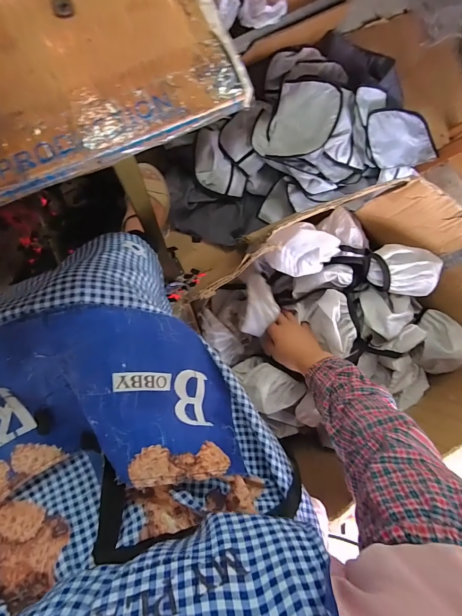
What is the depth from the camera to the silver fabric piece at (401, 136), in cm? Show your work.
Edges: (367, 139), (432, 139)
Actual size across the view ≈ 18.4 cm
Size in pixels = 432 − 367 = 65 px
Focal length ≈ 330 px
Depth = focal length × actual size ÷ size in pixels = 330 × 18.4 ÷ 65 = 93.4 cm
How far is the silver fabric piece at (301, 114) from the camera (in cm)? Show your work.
Edges: (256, 120), (336, 120)
Actual size across the view ≈ 21.1 cm
Size in pixels = 336 − 256 = 80 px
Depth = focal length × actual size ÷ size in pixels = 330 × 21.1 ÷ 80 = 87.0 cm
